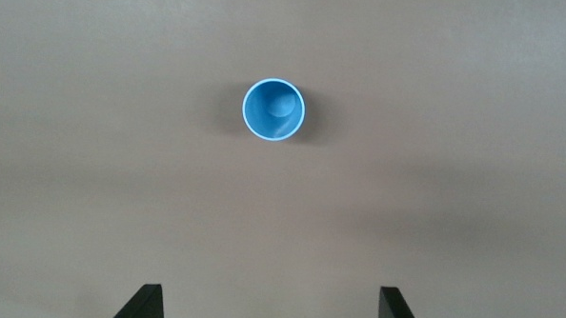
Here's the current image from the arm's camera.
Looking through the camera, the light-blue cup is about 564 millimeters away.
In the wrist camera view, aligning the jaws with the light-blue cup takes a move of 23 millimeters to the left and 98 millimeters up.
